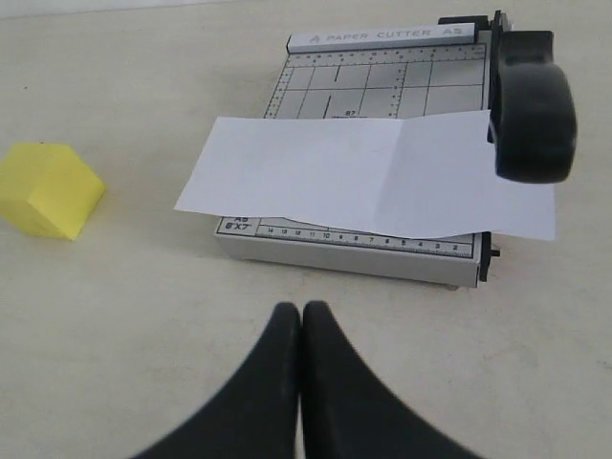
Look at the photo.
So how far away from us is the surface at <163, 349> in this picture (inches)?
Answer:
13.1 inches
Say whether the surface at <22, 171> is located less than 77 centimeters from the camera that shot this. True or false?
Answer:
true
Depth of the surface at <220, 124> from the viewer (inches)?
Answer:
15.9 inches
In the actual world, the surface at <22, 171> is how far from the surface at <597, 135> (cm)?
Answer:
45.1 centimeters
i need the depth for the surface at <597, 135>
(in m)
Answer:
0.350 meters
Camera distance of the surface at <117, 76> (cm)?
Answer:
56.7 centimeters
